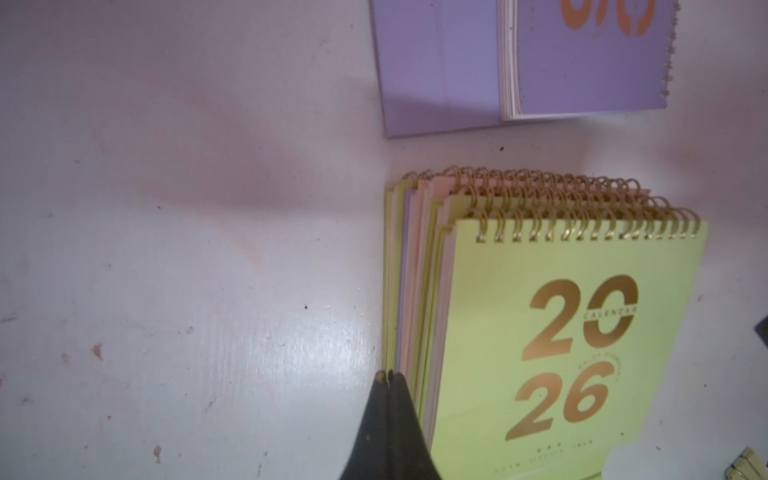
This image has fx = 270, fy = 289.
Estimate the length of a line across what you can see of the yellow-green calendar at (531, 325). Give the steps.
Actual size ≈ 16.7 cm
Edges: (384, 322), (678, 328)
Apparent size = sqrt((678 - 384)^2 + (328 - 322)^2) = 294 px
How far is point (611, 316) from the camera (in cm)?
13.4
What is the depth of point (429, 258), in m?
0.121
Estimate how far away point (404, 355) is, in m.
0.149
